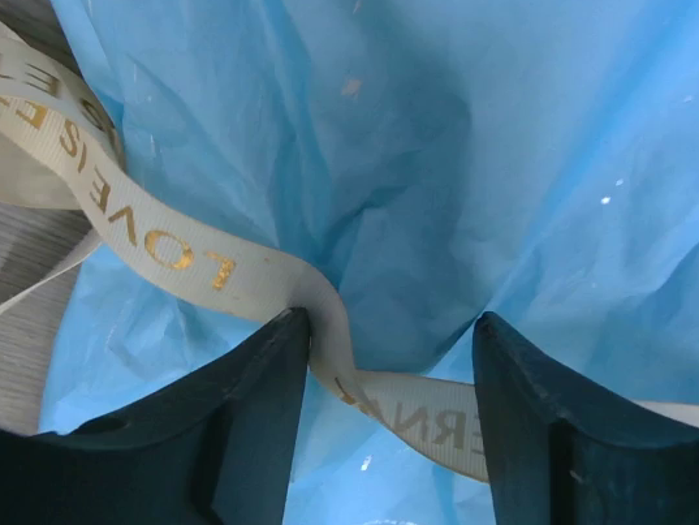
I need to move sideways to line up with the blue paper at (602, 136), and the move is 5.1 cm right.
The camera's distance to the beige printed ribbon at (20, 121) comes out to 12.2 cm.
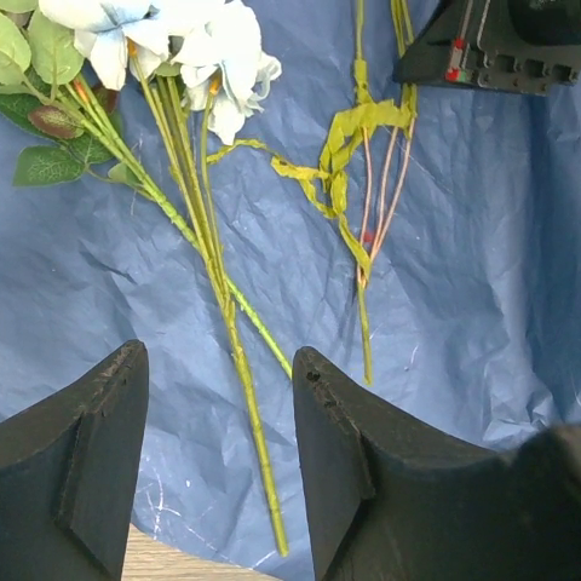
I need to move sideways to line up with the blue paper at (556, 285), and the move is 20.6 cm right.
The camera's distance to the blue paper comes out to 32.1 cm.
